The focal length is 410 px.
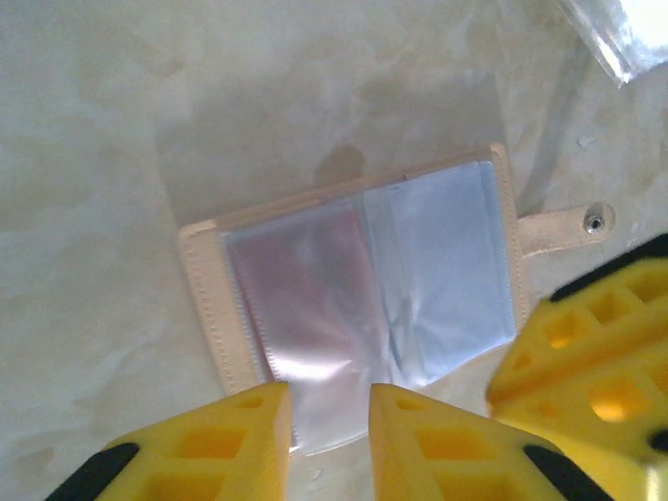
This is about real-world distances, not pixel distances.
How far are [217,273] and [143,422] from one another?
2.44 inches

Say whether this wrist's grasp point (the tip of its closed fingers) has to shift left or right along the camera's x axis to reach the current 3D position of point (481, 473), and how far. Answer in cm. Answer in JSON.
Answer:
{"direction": "right", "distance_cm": 2.1}

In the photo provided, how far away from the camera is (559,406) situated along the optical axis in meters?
0.10

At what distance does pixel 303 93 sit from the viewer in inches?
6.54

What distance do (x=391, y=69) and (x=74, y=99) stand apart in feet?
0.41

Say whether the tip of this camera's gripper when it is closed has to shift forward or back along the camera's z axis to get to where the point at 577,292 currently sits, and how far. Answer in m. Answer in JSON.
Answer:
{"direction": "forward", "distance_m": 0.022}

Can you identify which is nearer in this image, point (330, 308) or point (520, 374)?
point (520, 374)

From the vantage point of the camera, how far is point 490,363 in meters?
0.22

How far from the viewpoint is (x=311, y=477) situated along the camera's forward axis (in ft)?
0.60

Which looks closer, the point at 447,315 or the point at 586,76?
the point at 447,315

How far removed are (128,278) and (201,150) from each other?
0.05m

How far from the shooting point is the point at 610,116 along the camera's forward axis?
0.24 m

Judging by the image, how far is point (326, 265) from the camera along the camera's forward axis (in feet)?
0.58

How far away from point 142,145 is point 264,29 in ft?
0.21

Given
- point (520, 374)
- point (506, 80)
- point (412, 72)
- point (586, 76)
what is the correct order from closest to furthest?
point (520, 374), point (412, 72), point (506, 80), point (586, 76)

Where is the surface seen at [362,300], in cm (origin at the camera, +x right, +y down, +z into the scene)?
(1.6, 2.0, 18.3)

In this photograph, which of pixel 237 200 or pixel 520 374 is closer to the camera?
pixel 520 374

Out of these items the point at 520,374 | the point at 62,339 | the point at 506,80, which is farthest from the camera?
the point at 506,80

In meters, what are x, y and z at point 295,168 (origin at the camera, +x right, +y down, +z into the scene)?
(-0.013, -0.035, 0.168)

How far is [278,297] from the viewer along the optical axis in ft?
0.55

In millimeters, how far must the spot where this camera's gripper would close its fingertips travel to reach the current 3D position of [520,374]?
51

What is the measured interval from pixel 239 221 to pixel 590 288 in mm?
120

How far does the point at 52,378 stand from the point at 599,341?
0.17m

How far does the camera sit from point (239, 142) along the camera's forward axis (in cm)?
15.8

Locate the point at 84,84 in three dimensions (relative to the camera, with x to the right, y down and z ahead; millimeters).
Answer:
(-81, -57, 136)

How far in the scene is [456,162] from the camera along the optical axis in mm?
200

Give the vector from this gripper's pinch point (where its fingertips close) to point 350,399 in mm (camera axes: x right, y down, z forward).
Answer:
(9, 28, 83)
